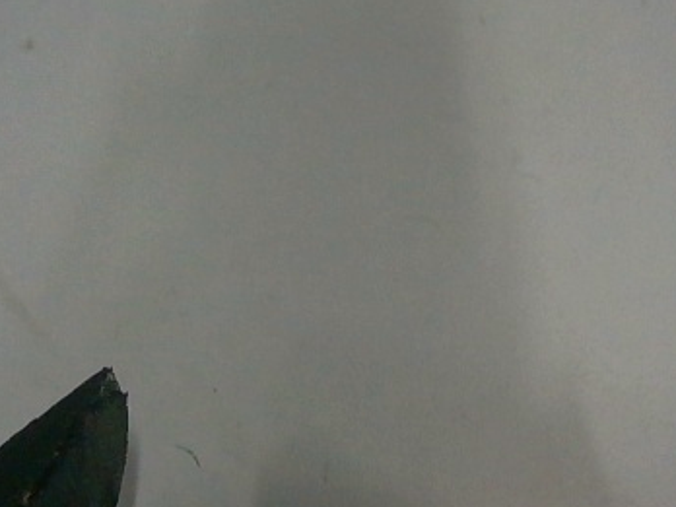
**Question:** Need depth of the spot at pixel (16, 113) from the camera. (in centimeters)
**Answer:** 15.0 centimeters.

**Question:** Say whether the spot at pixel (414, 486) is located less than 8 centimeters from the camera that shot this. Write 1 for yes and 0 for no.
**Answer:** 0

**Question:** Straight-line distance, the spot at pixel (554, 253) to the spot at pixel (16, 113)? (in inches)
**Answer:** 4.1 inches.

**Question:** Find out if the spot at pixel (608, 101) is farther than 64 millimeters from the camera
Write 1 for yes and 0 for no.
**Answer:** 1

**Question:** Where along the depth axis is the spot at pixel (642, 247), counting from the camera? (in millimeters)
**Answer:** 127 millimeters.

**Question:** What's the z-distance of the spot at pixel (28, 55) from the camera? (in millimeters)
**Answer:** 156 millimeters.

